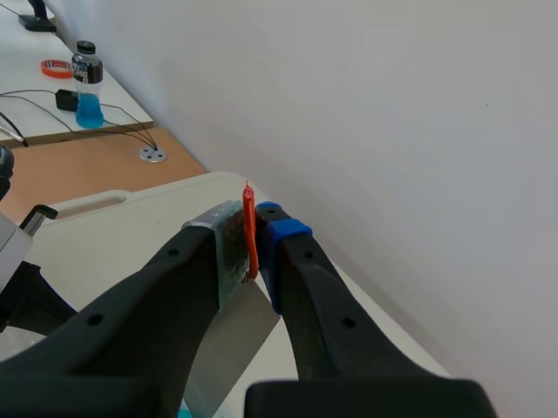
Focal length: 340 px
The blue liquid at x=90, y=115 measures 0.059 meters across.
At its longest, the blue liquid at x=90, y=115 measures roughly 0.092 meters.
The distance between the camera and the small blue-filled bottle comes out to 0.812 meters.
